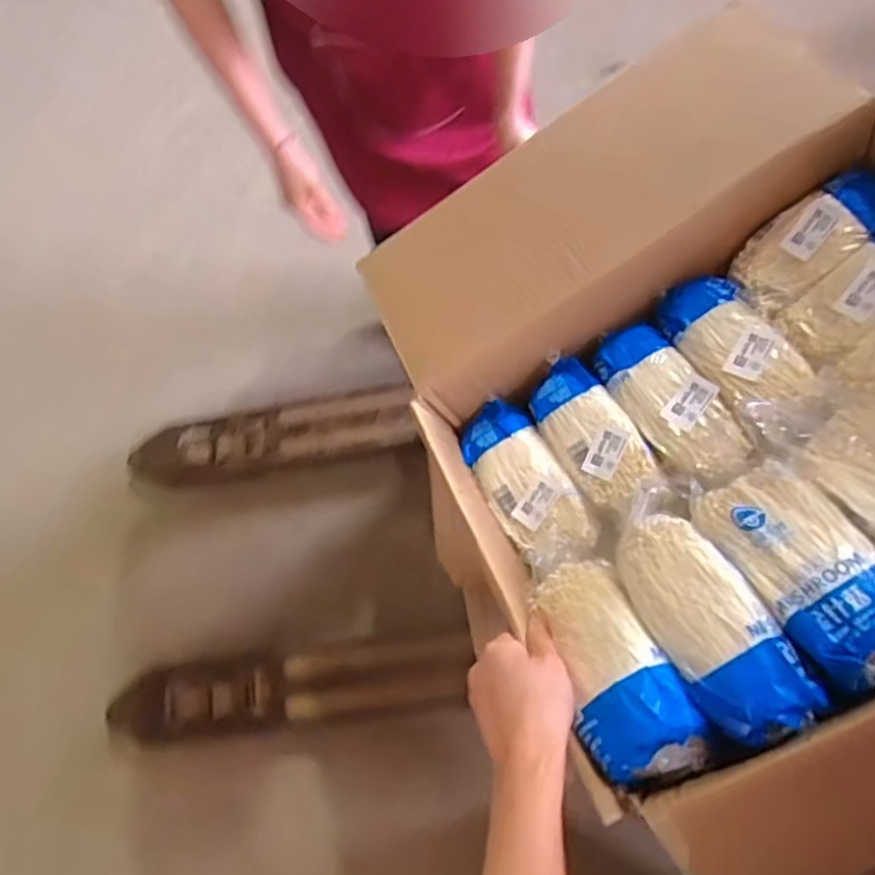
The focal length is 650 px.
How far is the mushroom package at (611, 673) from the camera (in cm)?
46.8
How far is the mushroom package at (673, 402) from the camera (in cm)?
61.6
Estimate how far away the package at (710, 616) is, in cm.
45.8
